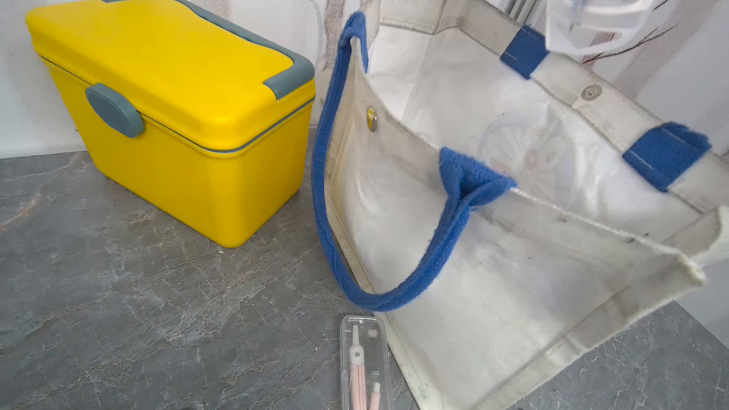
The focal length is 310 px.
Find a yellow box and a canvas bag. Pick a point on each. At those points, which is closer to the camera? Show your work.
Yellow box: at (188, 100), depth ≈ 23.3 cm
Canvas bag: at (521, 212), depth ≈ 13.8 cm
Compare the depths: 13.8 < 23.3
Closer: canvas bag
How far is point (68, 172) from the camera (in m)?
0.354
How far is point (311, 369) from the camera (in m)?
0.288
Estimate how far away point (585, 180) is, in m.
0.254
